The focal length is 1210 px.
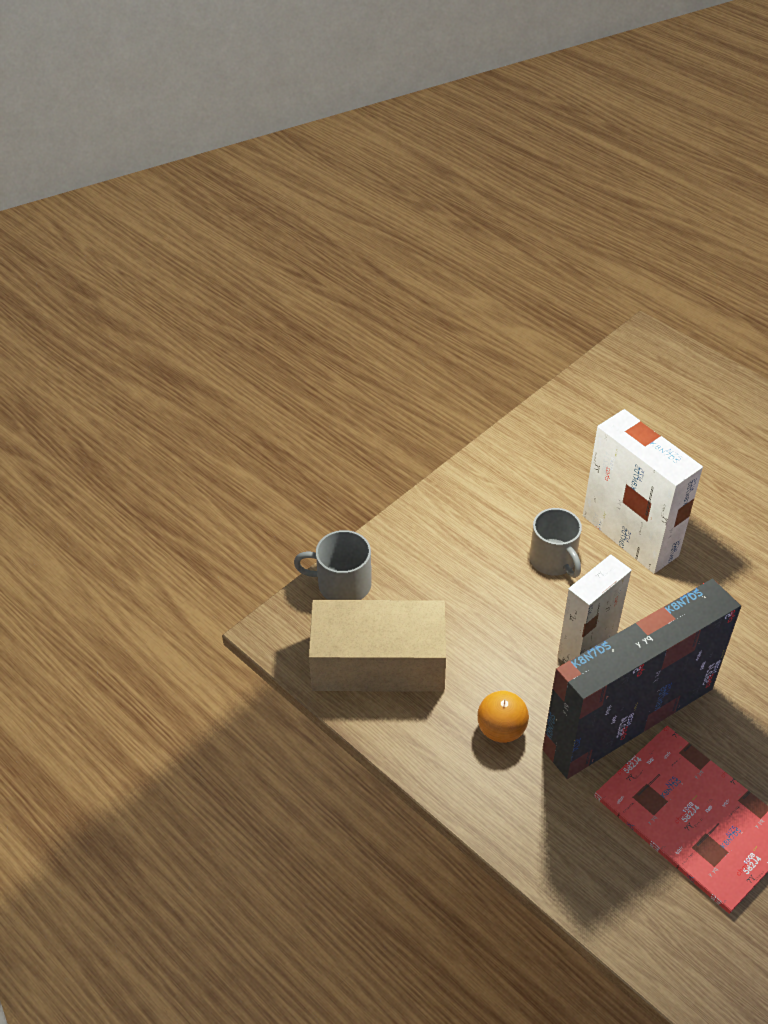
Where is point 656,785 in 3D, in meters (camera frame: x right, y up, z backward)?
(0.377, -0.378, -1.679)

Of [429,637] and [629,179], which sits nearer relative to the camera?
[429,637]

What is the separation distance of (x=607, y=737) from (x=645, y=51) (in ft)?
11.32

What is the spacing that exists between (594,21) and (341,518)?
8.160 feet

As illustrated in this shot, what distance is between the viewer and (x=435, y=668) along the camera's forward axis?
175.1 cm

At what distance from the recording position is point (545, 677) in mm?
1812

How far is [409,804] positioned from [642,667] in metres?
0.38

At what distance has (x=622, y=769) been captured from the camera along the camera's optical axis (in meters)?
1.70

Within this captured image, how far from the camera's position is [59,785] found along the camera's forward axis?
2.48 m

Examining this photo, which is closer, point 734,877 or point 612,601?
point 734,877

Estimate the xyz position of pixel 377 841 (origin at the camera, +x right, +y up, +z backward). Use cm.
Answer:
(-1.3, -64.8, -238.8)

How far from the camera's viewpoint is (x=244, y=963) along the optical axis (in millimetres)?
2232

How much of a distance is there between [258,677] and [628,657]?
122.6 centimetres

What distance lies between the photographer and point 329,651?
5.710 ft

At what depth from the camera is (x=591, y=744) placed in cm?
166.3

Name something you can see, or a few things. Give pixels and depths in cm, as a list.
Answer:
- book (693,816): 164.8 cm
- box (640,490): 185.7 cm

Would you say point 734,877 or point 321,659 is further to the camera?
point 321,659

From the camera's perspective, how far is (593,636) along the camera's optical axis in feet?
5.83
